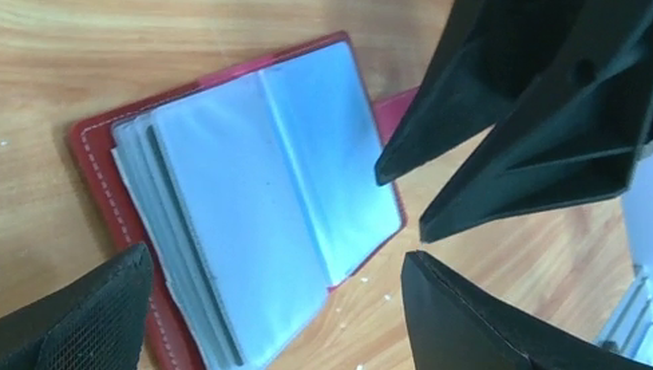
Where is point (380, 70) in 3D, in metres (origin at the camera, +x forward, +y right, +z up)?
(0.314, 0.028, 0.061)

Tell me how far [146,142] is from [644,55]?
16.2cm

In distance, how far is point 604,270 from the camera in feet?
1.994

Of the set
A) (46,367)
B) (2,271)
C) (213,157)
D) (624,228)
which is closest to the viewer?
(46,367)

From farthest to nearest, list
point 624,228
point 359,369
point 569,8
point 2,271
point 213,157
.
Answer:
point 624,228, point 359,369, point 569,8, point 213,157, point 2,271

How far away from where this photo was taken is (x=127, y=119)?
0.179 m

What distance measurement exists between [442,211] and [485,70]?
6.4 cm

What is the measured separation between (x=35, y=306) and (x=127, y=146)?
0.268 ft

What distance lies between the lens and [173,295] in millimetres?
180

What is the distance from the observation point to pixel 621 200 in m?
0.756

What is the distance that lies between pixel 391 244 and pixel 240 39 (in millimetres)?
133

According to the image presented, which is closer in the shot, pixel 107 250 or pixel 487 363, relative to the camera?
pixel 487 363

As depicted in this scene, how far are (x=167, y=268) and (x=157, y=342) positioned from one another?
0.078 feet

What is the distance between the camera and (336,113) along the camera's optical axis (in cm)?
26.0

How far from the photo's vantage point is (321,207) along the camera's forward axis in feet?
0.799

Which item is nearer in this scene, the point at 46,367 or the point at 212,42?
the point at 46,367

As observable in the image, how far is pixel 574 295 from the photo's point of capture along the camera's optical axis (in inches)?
20.74

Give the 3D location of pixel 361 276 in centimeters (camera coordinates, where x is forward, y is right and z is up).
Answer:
(27.9, 1.6, -4.4)

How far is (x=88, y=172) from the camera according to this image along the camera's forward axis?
168 mm

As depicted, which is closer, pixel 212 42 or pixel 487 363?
pixel 487 363

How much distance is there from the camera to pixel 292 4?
0.261 m

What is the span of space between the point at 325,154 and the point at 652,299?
676mm

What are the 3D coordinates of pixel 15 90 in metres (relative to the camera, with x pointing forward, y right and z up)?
(0.158, -0.089, 0.027)
